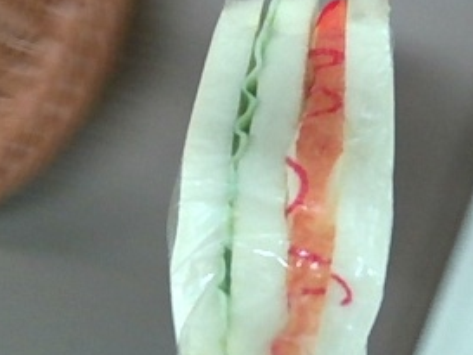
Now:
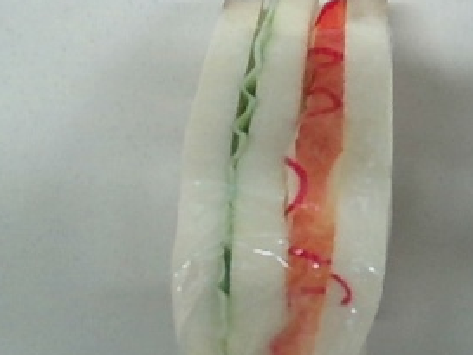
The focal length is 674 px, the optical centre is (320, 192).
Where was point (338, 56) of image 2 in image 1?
moved
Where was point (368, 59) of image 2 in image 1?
moved
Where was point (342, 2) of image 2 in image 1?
moved
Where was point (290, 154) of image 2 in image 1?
moved
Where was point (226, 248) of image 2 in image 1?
moved
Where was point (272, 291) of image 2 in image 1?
moved
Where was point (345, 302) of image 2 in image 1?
moved
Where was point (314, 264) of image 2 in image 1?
moved
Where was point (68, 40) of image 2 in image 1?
out of view
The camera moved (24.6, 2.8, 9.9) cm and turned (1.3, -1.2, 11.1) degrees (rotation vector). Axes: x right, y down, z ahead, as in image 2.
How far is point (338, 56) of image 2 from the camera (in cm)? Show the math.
In image 1: it moved, so can't triangulate
Depth ≈ 16.4 cm
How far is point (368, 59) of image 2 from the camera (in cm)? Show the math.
In image 1: it moved, so can't triangulate
Depth ≈ 16.2 cm
